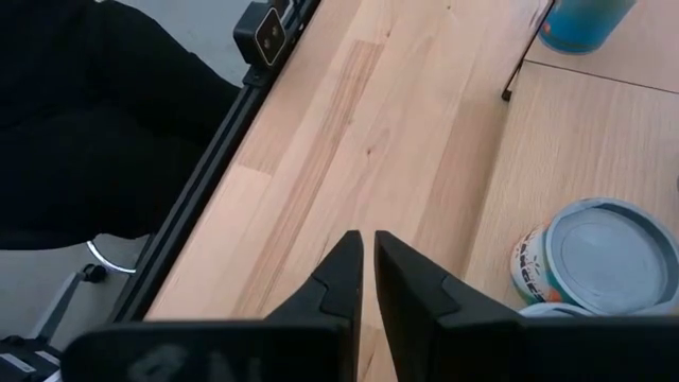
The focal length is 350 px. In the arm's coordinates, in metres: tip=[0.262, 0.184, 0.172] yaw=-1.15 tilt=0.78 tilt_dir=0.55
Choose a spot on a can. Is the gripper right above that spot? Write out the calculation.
Can: pixel (580, 22)
Going straight down, the gripper lands at: (380, 305)
Gap right in the image: about 0.192 m
Gap up in the image: about 0.236 m
Image right, in the arm's axes = (cos(yaw), sin(yaw)) = (cos(-1.15), sin(-1.15)) = (0.408, -0.913)
Image up, in the arm's axes = (-sin(yaw), cos(yaw)) = (0.913, 0.408)
Move = gap right * image right + gap up * image up = 0.192 * (0.408, -0.913) + 0.236 * (0.913, 0.408) = (0.294, -0.079) m
Goal = tip + move = (0.262, 0.184) + (0.294, -0.079) = (0.556, 0.105) m
Distance to move = sqrt(0.294^2 + (-0.079)^2) = 0.304 m
Lined up (within 0.02 m)? 0.304 >= 0.02, so no
